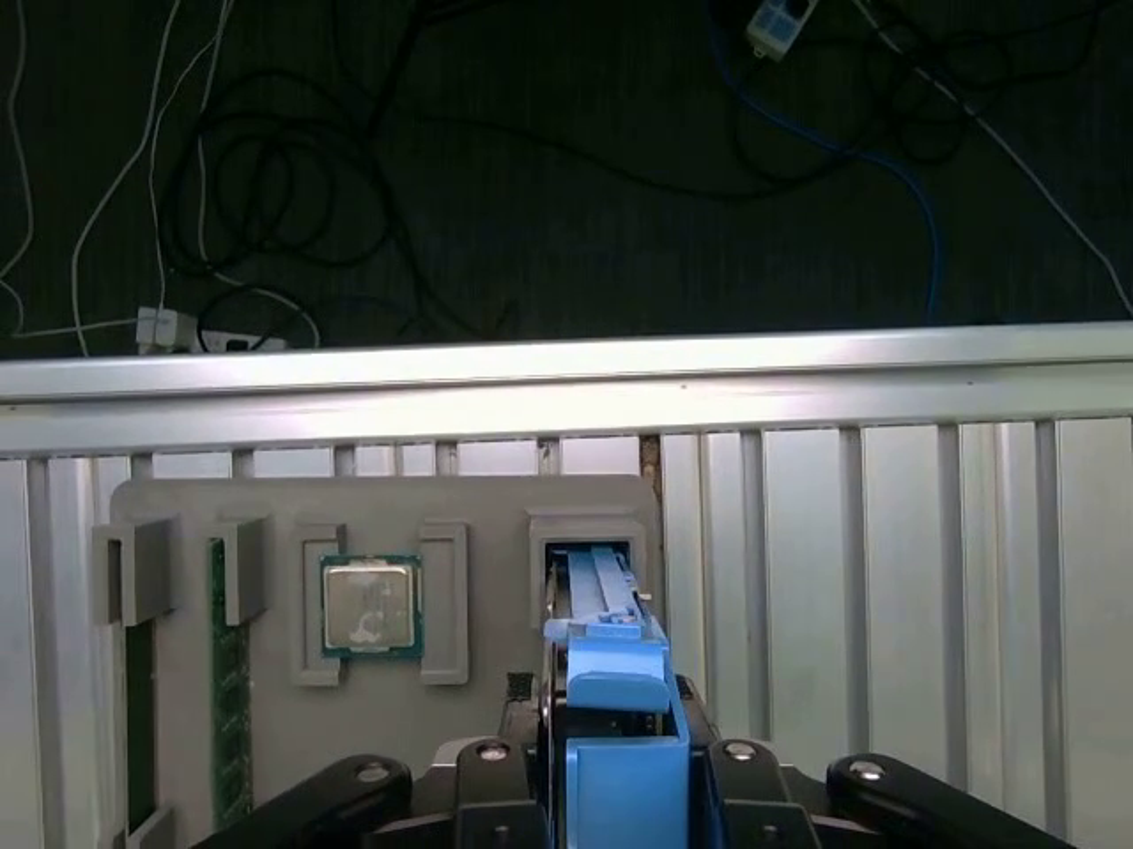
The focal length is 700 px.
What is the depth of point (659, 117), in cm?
111.4
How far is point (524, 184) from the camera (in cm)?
111.1
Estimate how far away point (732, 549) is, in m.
0.28
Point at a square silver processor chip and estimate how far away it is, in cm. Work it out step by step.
Location: (367, 591)
Edges: (369, 559), (369, 651)
Size in pixels = 651 − 559 = 92 px
Real size ≈ 3.4 cm
Depth = focal length × real size / size in pixels = 700 × 3.4 / 92 = 25.9 cm
